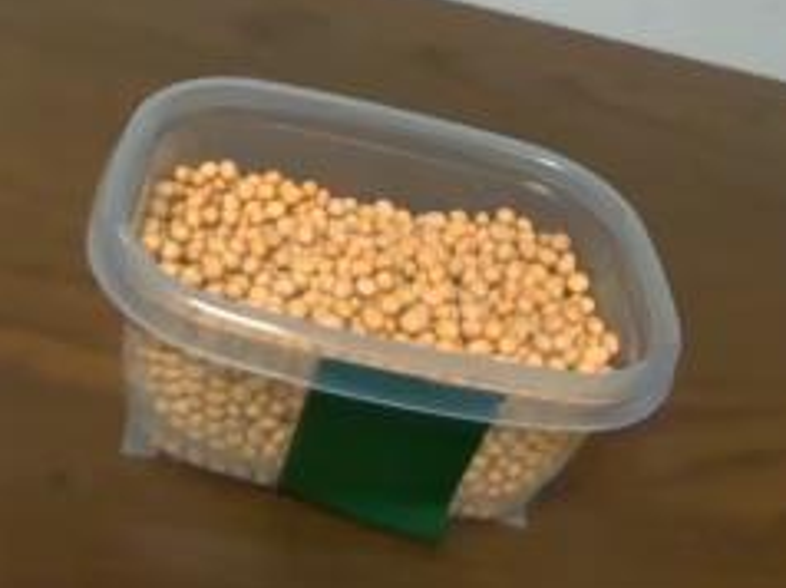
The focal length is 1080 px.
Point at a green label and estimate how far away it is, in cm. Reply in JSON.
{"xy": [374, 464], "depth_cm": 28.0}
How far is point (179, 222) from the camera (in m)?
0.300
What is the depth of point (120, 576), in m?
0.265
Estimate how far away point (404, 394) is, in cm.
25.3
